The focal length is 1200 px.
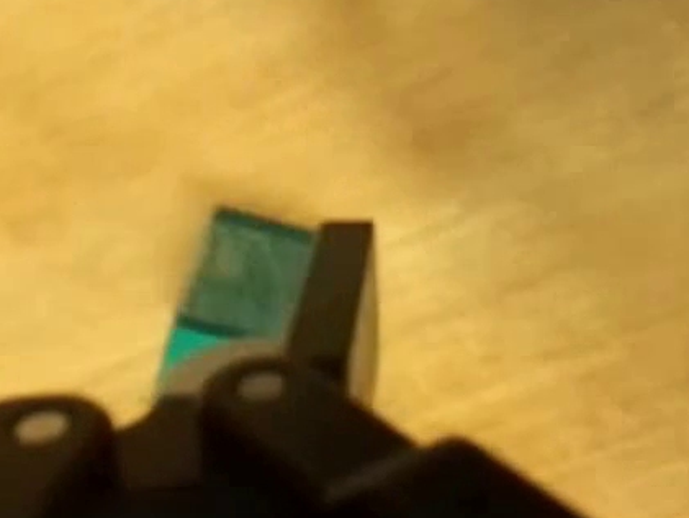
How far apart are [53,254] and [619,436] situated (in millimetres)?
125

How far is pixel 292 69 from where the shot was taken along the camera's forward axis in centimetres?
21.0

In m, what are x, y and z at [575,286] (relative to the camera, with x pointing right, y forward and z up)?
(0.046, 0.236, -0.005)

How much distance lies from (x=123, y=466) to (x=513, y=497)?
0.130 ft

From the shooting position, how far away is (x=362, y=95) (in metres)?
0.212

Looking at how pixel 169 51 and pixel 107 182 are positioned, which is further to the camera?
pixel 107 182

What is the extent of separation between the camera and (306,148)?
0.221m

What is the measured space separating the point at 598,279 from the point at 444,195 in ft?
0.120

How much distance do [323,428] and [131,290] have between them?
0.145 m

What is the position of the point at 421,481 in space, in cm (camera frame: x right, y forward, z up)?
(0.6, 9.4, -1.7)

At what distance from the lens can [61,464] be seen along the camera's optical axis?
0.106 meters

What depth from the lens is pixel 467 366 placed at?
0.832 feet

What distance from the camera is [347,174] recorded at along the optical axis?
224 mm

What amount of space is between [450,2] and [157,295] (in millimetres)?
90

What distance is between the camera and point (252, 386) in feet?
0.380

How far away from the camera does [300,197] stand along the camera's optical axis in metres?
0.229

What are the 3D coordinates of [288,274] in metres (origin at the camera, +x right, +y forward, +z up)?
(-0.010, 0.227, -0.003)

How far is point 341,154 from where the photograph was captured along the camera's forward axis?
0.221m

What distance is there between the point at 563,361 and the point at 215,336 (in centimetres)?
7.8
